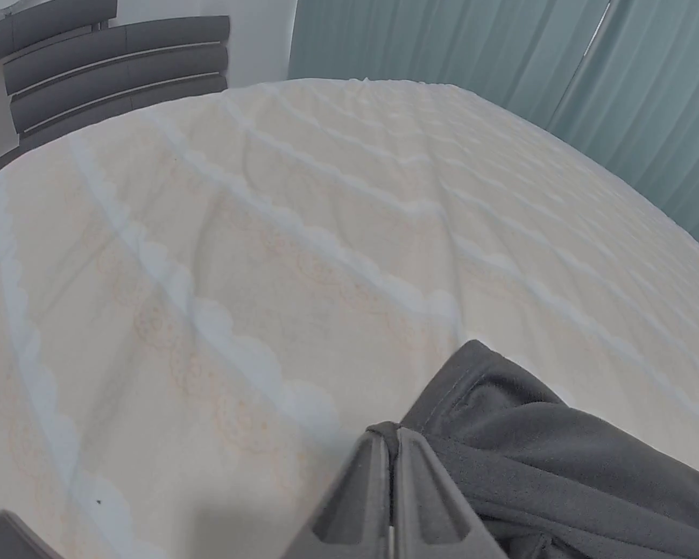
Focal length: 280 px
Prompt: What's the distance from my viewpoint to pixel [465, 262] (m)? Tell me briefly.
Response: 0.168 m from the camera.

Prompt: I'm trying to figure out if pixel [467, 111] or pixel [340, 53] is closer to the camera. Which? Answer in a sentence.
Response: Pixel [467, 111] is closer.

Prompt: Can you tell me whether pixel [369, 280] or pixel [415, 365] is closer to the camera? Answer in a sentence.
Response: It looks like pixel [415, 365] is nearer.

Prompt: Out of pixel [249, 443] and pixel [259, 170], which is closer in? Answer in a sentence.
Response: Pixel [249, 443] is in front.

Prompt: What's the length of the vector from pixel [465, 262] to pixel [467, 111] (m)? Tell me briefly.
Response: About 0.596 m, straight-line.

